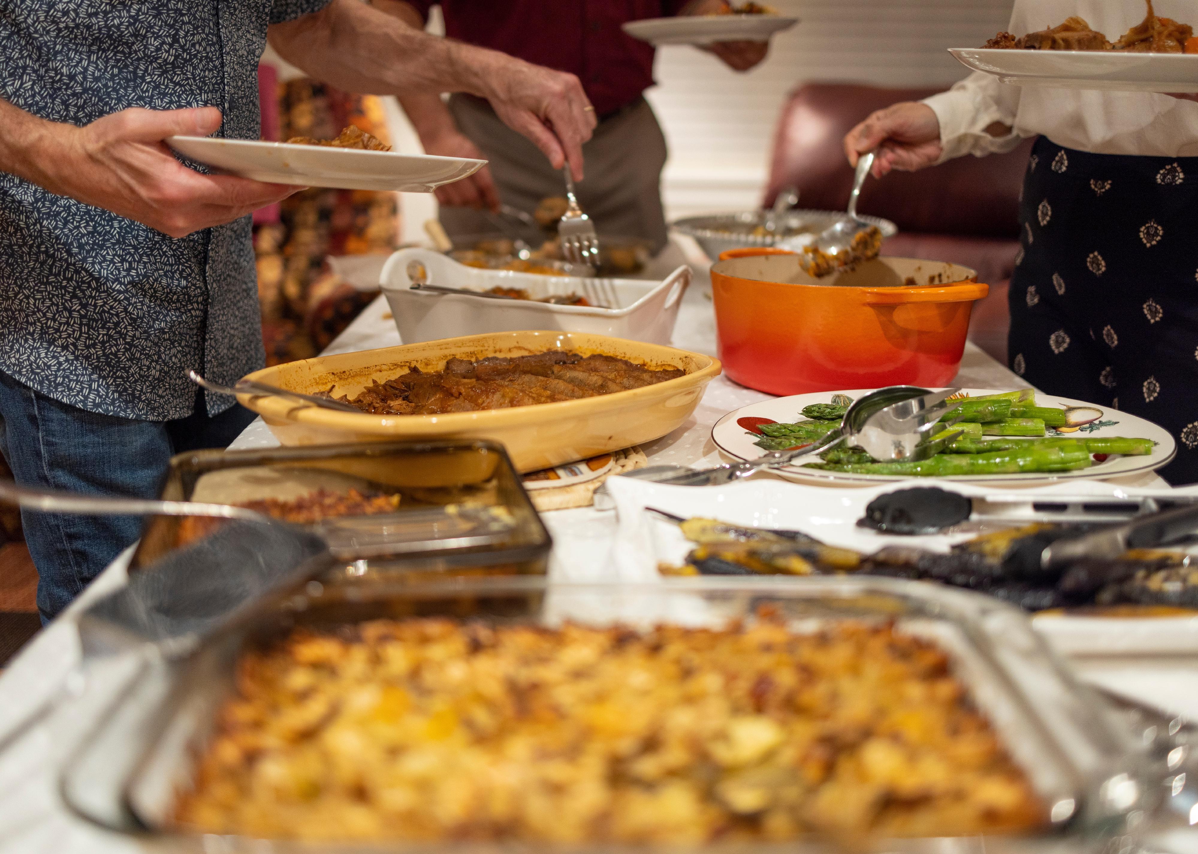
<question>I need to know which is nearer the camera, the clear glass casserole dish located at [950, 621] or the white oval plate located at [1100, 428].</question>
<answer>the clear glass casserole dish</answer>
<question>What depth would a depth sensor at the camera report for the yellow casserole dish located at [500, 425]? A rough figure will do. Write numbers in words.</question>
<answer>seventy-two centimetres</answer>
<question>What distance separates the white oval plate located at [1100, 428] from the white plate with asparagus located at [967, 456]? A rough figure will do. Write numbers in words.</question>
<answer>twelve centimetres</answer>
